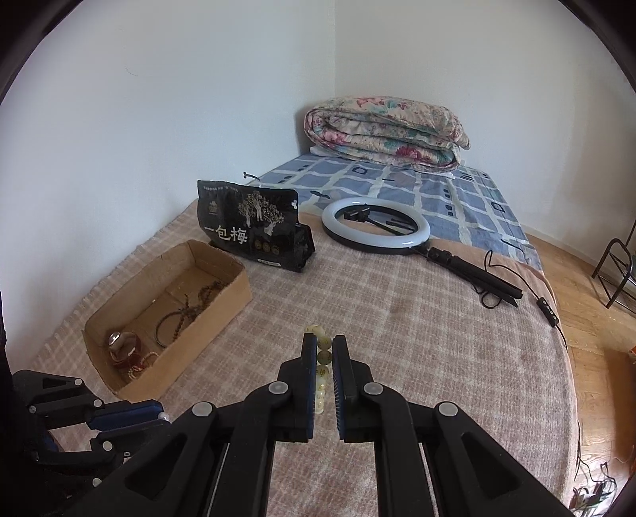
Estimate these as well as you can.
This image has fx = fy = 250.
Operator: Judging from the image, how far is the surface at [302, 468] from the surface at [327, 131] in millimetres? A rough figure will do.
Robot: ~1143 millimetres
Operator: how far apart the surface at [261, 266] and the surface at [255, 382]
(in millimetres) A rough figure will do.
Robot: ~221 millimetres
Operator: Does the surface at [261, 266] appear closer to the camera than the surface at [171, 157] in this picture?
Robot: Yes
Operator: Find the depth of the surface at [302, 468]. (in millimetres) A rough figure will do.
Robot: ~193 millimetres
